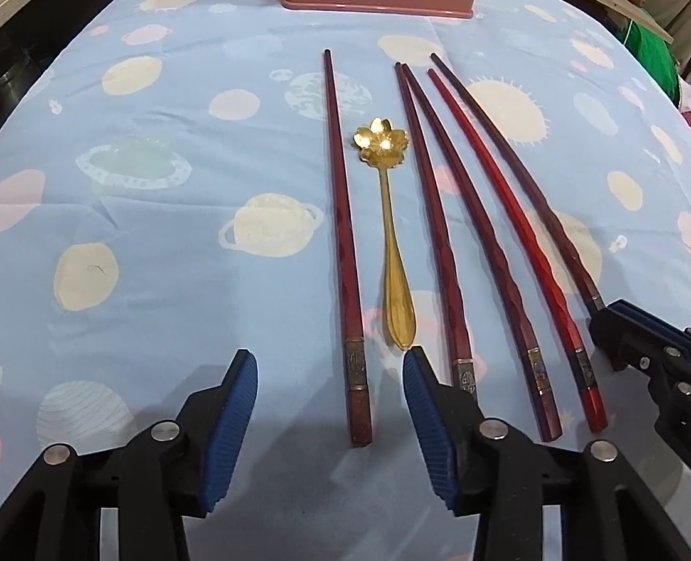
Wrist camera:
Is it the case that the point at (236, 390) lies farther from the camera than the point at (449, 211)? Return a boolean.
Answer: false
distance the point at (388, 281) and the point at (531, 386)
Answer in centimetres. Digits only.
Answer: 7.6
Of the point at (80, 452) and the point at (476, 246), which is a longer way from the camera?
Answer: point at (476, 246)
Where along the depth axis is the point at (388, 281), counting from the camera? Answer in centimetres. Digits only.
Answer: 15.9
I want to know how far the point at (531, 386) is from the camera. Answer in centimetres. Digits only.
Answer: 14.4
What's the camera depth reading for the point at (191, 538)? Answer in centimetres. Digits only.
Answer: 10.5
